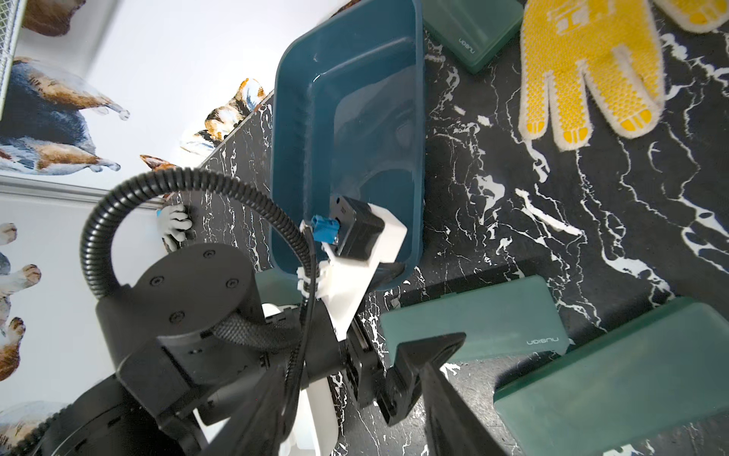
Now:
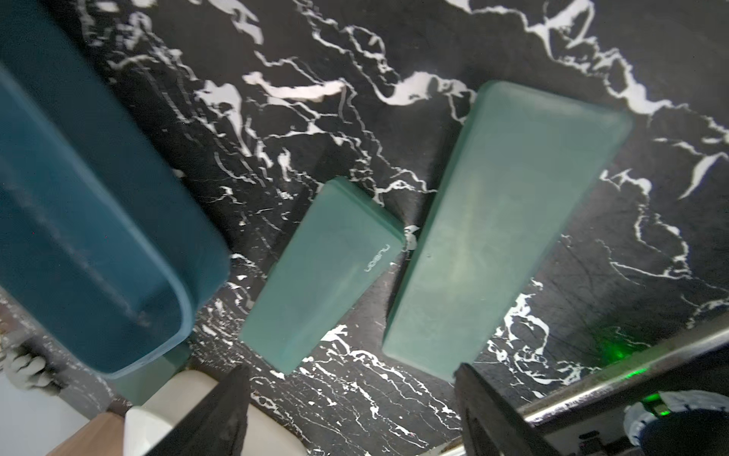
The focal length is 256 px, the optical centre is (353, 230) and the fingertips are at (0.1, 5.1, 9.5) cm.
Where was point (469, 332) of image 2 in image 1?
[576, 442]
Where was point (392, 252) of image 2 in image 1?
[557, 345]
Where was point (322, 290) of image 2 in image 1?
[478, 332]
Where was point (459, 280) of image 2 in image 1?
[588, 400]
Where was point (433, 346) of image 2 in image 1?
[541, 429]
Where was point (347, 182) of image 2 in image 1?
[545, 284]
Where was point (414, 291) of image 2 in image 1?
[551, 381]
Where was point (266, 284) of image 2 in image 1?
[431, 301]
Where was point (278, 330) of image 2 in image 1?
[417, 334]
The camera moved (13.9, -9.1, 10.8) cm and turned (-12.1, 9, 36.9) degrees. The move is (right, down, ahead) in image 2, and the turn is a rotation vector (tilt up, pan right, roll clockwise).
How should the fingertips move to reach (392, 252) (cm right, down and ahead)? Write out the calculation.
Same point in image 1: (557, 345)
Lens distortion: small
With the camera's turn undone = (557, 345) rotated by (12.1, -9, -36.9) degrees = (505, 167)
Shift in x = 505 - 392 = 113 px
Pixels from centre = 505 - 353 = 152 px
Depth = (focal length · move right - pixels from centre · move ahead) / shift = (256 · 13.9 - 152 · 10.8) / 113 = (3558.4 - 1641.6) / 113 = 1916.8 / 113 = 17.0 cm
Right of the camera = (x - centre x) · depth / focal length = (392 - 353) · 17.0 / 256 = 2.6 cm
Down from the camera = (y - centre y) · depth / focal length = (252 - 230) · 17.0 / 256 = 1.5 cm
From the fingertips = (right, down, depth) - fingertips = (2.6, 1.5, 17.0) - (0.1, 5.1, 9.5) = (2.5, -3.6, 7.5) cm
Between the fingers? no
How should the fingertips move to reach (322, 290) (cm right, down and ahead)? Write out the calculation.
Same point in image 1: (478, 332)
Lens distortion: small
With the camera's turn undone = (478, 332) rotated by (12.1, -9, -36.9) degrees = (447, 199)
Shift in x = 447 - 322 = 125 px
Pixels from centre = 447 - 353 = 94 px
Depth = (focal length · move right - pixels from centre · move ahead) / shift = (256 · 13.9 - 94 · 10.8) / 125 = (3558.4 - 1015.2) / 125 = 2543.2 / 125 = 20.3 cm
Right of the camera ≈ -2.4 cm
Down from the camera ≈ 4.4 cm
From the fingertips = (right, down, depth) - fingertips = (-2.4, 4.4, 20.3) - (0.1, 5.1, 9.5) = (-2.5, -0.7, 10.8) cm
Between the fingers? no
